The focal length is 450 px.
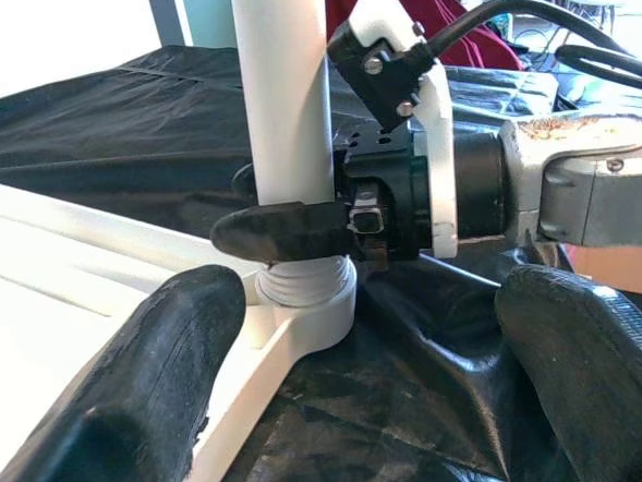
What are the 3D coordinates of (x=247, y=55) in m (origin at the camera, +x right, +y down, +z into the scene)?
(-0.028, -0.072, 0.171)

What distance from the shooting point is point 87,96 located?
0.663 meters

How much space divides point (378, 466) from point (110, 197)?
0.344 meters

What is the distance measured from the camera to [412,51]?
15.5 cm

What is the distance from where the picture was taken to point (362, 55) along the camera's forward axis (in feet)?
0.526

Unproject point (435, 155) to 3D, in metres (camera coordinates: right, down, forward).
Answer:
(0.046, -0.034, 0.174)

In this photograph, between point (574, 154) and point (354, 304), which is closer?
point (574, 154)

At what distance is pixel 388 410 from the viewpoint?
0.213 metres

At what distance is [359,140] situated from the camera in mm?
200

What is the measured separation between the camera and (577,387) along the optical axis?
0.074 m

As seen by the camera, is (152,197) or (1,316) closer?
(1,316)

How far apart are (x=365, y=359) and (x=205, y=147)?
0.331m

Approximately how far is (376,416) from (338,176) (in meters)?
0.115

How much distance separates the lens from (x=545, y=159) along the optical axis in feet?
0.553

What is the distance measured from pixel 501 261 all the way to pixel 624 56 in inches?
6.04

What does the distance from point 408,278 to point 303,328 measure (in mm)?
79

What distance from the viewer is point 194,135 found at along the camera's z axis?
1.684ft

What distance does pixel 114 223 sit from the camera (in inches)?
11.41

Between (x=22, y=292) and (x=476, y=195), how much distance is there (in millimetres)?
270

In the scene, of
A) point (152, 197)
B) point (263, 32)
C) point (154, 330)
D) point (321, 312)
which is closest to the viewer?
point (154, 330)

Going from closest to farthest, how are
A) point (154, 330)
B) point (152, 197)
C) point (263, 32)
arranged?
point (154, 330) < point (263, 32) < point (152, 197)

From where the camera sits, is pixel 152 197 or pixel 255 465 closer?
pixel 255 465

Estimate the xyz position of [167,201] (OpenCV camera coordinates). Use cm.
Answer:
(-13.7, -3.6, 40.2)
